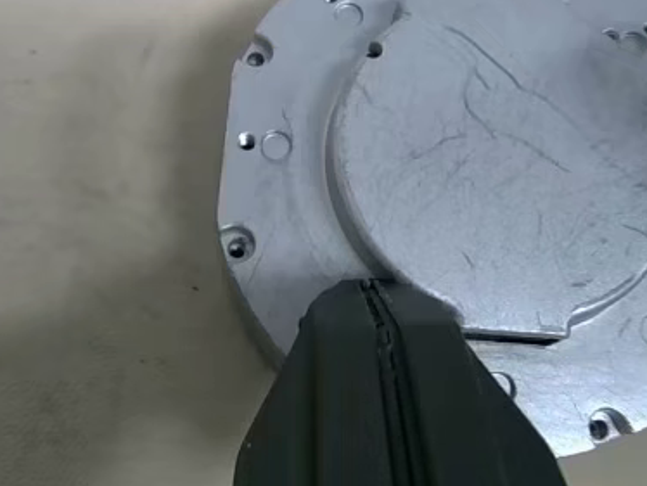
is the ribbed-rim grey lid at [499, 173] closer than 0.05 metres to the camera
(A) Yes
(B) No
(B)
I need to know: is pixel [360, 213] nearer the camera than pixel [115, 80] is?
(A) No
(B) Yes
(B)
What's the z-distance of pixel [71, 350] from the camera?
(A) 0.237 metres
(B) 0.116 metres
(B)
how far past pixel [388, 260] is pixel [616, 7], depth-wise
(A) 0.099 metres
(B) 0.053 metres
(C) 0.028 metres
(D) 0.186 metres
(C)
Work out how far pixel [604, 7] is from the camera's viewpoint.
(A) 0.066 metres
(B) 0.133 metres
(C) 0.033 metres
(B)
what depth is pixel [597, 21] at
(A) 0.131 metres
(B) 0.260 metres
(A)
